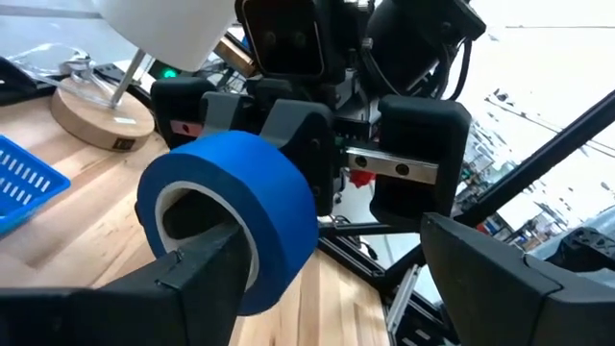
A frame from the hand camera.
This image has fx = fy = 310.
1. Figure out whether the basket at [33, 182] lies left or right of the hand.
Left.
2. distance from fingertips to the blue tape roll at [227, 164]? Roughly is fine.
45 mm.
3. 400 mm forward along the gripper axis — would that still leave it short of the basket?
No.
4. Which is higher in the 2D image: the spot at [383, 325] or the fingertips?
The fingertips.
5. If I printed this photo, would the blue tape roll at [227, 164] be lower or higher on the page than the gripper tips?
Higher.
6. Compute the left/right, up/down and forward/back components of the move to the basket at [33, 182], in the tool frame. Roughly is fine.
299 mm to the left; 60 mm down; 202 mm forward.
